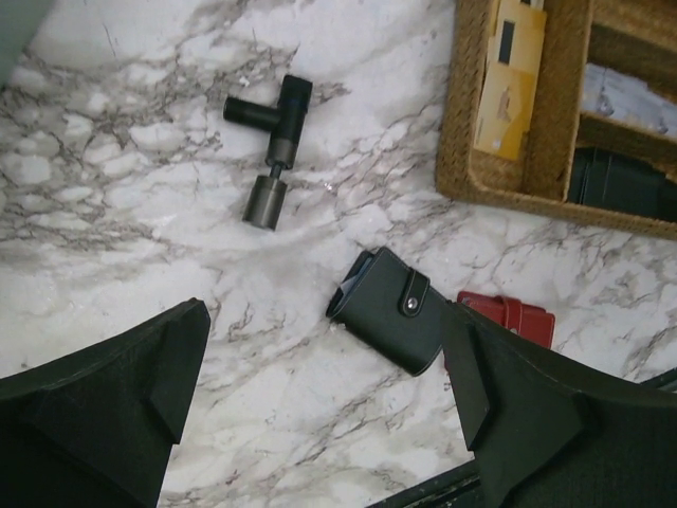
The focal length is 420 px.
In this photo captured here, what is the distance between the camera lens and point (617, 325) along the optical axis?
0.47 metres

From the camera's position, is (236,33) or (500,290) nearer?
(236,33)

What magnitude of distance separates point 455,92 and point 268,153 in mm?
176

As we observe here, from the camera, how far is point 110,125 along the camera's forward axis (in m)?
0.32

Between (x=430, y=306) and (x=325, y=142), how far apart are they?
0.17m

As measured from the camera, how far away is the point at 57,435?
71 millimetres

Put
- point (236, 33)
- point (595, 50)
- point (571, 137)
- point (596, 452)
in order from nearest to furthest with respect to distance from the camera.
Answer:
point (596, 452) → point (236, 33) → point (571, 137) → point (595, 50)

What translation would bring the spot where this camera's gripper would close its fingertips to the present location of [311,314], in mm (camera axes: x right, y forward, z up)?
(-20, 217, -30)

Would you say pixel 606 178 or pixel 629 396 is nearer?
pixel 629 396

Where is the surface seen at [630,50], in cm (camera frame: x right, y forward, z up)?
(28.3, 40.2, 20.4)

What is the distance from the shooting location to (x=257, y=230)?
13.80 inches

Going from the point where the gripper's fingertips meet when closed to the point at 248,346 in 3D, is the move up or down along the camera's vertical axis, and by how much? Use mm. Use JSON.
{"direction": "down", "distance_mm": 55}

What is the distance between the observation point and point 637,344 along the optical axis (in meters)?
0.47

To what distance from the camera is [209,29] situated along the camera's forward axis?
334mm

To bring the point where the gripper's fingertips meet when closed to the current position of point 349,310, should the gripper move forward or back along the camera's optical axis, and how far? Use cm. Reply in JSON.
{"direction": "forward", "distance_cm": 20.4}

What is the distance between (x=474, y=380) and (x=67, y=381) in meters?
0.10

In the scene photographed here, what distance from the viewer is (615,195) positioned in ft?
1.43

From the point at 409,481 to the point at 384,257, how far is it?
8.73 inches

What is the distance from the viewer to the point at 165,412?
0.11 meters

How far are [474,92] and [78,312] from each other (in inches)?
14.09

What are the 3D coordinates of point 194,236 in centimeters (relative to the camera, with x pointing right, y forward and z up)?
(-12.0, 33.6, 1.8)

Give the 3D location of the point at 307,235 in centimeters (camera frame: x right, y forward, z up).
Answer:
(-3.0, 36.2, 2.1)

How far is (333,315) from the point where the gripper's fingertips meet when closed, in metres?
0.21

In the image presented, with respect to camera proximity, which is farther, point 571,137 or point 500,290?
point 500,290

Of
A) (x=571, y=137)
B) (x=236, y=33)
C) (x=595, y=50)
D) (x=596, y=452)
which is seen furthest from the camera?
(x=595, y=50)

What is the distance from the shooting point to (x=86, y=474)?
0.08 metres

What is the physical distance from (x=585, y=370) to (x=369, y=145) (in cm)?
31.8
